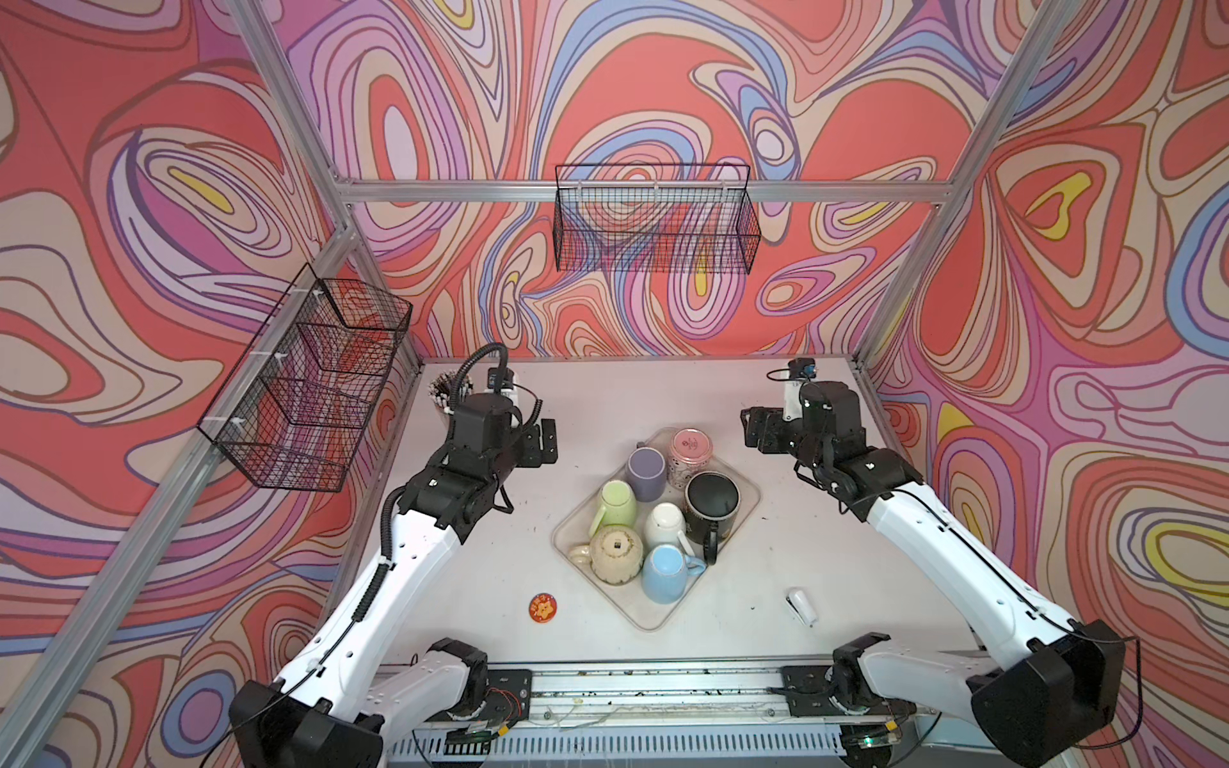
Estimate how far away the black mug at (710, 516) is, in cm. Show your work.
Real span ≈ 9.2 cm
Endpoints: (685, 510), (735, 522)
Apparent span = √((735 - 685)² + (522 - 510)²) = 51 px
Focal length ≈ 470 px
Depth = focal length · real span / apparent span = 470 · 9.2 / 51 = 84.8 cm
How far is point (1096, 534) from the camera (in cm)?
65.5
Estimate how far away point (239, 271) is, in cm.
69.9
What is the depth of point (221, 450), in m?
0.618
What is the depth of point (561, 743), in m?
0.714
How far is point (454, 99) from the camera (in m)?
0.814
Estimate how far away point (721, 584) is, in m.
0.868
